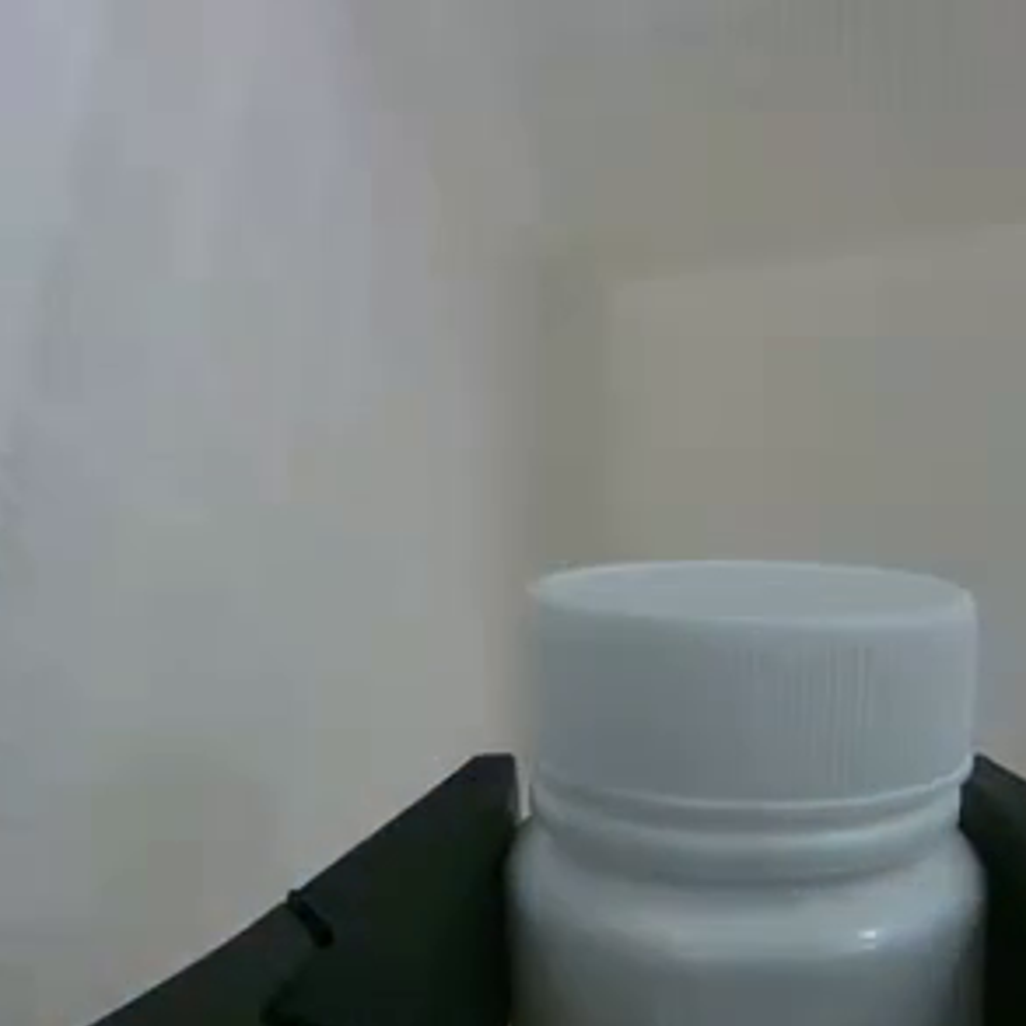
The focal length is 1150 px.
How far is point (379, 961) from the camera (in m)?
0.067
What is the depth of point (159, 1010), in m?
0.061
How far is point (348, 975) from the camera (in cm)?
6.5
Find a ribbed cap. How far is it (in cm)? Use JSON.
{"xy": [747, 681], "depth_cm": 8.0}
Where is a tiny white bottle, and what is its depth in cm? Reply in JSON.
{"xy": [747, 891], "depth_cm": 8.1}
